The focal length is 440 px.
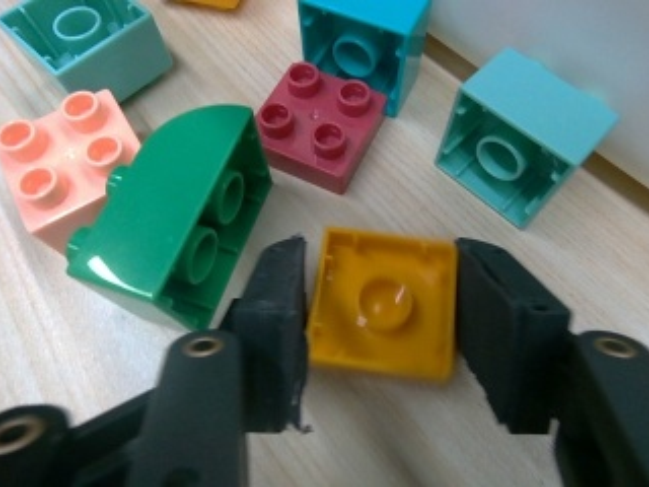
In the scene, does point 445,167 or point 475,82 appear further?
point 445,167

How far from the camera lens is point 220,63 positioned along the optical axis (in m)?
0.148

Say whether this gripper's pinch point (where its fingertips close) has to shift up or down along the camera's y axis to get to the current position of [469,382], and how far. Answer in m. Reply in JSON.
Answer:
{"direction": "down", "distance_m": 0.027}

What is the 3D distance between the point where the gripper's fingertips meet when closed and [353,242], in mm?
26

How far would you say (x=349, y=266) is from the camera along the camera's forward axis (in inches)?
3.46

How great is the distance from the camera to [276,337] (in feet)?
0.229

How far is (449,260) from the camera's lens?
3.43 inches

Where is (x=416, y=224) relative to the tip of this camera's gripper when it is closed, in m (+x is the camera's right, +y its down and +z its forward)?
(0.012, -0.012, 0.009)

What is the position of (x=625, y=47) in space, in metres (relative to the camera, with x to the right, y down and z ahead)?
(0.064, -0.042, 0.090)

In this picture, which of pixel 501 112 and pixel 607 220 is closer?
pixel 501 112

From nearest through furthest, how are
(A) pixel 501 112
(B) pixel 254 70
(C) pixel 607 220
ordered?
1. (A) pixel 501 112
2. (C) pixel 607 220
3. (B) pixel 254 70

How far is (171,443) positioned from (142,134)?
111 mm

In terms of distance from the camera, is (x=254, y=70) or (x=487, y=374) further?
(x=254, y=70)

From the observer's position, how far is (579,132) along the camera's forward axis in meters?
0.094

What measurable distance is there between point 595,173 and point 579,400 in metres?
0.089

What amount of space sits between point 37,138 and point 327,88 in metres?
0.076

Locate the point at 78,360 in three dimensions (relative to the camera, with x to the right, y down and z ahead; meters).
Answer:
(-0.060, 0.028, 0.109)

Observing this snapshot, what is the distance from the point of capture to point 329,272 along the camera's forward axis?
87 mm

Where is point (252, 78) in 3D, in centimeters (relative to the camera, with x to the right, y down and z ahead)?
(-2.3, -5.4, 14.5)

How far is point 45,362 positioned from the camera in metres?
0.110

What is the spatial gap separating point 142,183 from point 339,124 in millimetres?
53

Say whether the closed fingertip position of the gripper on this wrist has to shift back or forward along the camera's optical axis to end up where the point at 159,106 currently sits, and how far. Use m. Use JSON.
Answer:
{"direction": "forward", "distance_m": 0.029}

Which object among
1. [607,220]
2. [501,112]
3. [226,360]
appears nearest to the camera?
[226,360]

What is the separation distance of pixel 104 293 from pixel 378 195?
7.3 cm

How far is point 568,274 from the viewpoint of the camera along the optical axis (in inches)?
4.46

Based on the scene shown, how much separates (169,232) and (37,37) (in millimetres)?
94

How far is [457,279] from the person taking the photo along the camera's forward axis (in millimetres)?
88
